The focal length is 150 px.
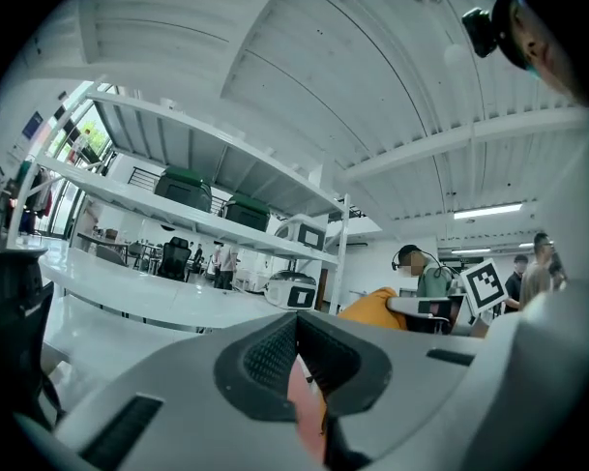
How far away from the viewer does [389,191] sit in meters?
2.17

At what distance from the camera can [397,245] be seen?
11.406ft

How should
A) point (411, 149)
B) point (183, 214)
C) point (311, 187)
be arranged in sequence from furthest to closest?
1. point (411, 149)
2. point (311, 187)
3. point (183, 214)

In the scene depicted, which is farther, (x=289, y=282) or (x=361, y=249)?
(x=361, y=249)

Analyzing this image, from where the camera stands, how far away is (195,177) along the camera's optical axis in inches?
26.38

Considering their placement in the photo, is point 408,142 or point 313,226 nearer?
point 313,226

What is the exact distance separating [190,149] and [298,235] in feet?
2.88

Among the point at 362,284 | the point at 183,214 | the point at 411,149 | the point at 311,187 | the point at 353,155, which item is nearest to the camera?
the point at 183,214

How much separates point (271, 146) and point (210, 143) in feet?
3.35

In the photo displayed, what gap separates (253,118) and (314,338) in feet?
5.98

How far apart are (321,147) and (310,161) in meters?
0.27

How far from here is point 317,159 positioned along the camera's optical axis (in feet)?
5.58

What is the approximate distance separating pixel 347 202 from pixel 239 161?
86.3cm

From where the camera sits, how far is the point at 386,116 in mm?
1072

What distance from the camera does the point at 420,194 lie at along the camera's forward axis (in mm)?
1967

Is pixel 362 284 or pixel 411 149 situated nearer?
pixel 411 149

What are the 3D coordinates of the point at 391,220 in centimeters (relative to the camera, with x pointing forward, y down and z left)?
(297.8, -33.4, -220.7)

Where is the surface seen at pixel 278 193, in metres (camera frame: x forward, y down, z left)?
(1.109, -0.325, 0.128)

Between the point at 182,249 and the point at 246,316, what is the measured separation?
225.6cm

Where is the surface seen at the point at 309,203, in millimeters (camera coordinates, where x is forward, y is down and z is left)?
(1159, -258, -117)

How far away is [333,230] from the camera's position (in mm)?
4168

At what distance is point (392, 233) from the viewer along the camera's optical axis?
305.2cm

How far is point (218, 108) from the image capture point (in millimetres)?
1078
